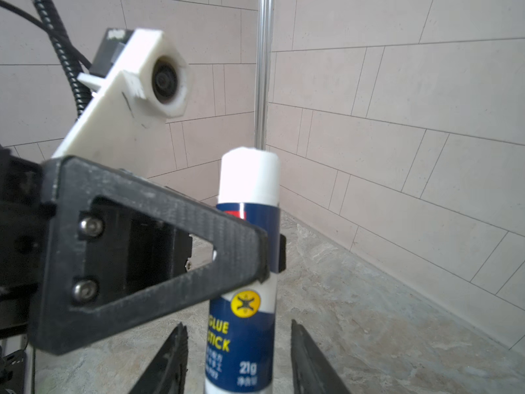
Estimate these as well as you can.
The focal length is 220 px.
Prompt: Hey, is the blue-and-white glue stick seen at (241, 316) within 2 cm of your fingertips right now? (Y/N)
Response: N

